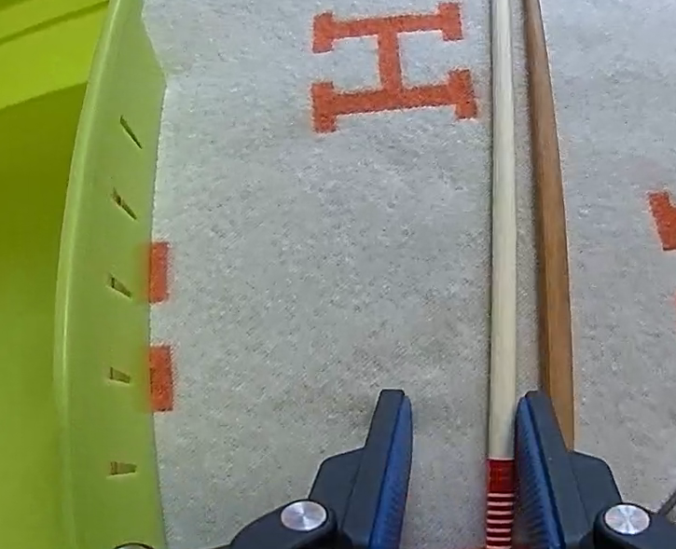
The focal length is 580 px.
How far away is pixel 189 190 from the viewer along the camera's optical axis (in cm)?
15.5

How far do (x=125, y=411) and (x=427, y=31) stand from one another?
0.436 feet

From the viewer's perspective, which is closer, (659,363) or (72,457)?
(72,457)

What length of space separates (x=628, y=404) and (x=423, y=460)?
51mm

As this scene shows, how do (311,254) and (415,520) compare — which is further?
(311,254)

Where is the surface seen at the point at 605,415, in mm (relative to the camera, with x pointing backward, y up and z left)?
(-121, -34, -61)

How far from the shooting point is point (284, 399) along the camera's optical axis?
134 mm

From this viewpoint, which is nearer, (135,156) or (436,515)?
(436,515)

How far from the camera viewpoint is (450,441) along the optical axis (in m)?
0.125

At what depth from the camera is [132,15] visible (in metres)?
0.134

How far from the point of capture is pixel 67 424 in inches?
3.63

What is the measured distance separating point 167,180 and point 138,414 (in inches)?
2.57

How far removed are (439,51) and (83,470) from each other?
0.141 meters

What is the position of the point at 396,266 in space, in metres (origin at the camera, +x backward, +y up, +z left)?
(-0.140, 0.002, -0.014)

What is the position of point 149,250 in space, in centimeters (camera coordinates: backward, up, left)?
(-15.1, 0.6, 5.2)

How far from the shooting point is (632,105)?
0.143 metres

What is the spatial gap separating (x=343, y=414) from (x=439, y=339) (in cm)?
2.9

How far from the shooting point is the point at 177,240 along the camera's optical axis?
15.1 cm

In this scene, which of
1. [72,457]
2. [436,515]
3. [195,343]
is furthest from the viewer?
[195,343]

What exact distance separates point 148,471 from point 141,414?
1.4cm

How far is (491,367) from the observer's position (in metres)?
0.128

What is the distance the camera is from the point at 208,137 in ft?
0.524

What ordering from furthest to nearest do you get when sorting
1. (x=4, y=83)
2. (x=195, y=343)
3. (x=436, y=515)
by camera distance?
(x=4, y=83) > (x=195, y=343) > (x=436, y=515)
